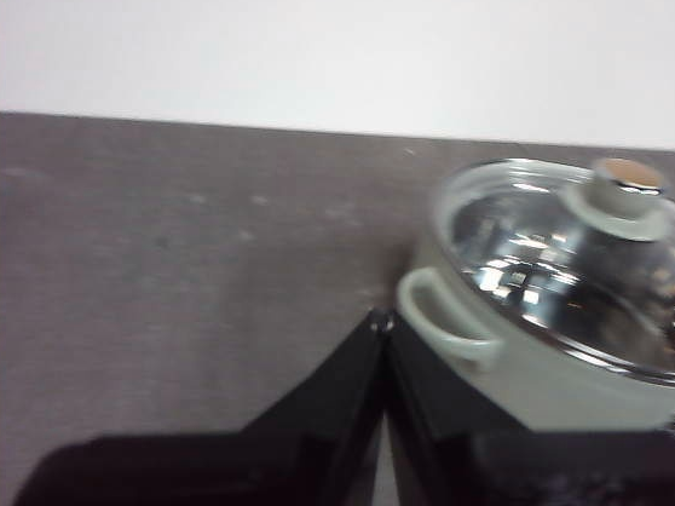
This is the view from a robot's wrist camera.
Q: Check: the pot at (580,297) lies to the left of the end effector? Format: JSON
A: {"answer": false}
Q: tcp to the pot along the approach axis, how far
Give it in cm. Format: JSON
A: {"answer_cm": 31}
